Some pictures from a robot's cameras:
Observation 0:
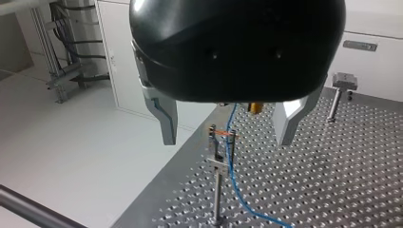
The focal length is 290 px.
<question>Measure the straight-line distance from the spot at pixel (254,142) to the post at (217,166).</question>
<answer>In the real scene, the spot at pixel (254,142) and the post at (217,166) are separated by 24 cm, point to point.</answer>
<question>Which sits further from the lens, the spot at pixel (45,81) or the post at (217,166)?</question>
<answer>Of the two, the post at (217,166) and the spot at pixel (45,81), the farther is the spot at pixel (45,81).</answer>
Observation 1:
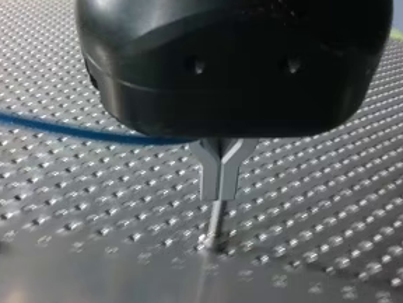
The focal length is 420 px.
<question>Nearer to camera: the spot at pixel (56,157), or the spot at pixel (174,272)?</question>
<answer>The spot at pixel (56,157) and the spot at pixel (174,272) differ in depth, and the closer of them is the spot at pixel (174,272).</answer>
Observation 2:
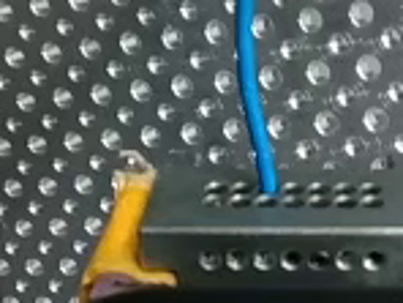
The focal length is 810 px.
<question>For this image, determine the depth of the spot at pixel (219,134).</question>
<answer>The distance between the lens and the spot at pixel (219,134) is 33 cm.</answer>
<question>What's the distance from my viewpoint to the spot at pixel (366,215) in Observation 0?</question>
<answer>The distance between the lens and the spot at pixel (366,215) in Observation 0 is 43 cm.</answer>
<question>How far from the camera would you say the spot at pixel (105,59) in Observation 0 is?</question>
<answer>The estimated depth of the spot at pixel (105,59) in Observation 0 from the camera is 205 cm.</answer>
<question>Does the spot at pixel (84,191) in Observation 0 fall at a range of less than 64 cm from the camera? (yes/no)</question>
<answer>No</answer>
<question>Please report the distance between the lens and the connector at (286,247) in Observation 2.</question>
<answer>The camera sees the connector at (286,247) in Observation 2 at a depth of 11 cm.</answer>
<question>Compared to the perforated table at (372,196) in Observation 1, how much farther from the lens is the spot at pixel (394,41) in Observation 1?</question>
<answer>The spot at pixel (394,41) in Observation 1 is farther from the camera than the perforated table at (372,196) in Observation 1 by 45 cm.</answer>
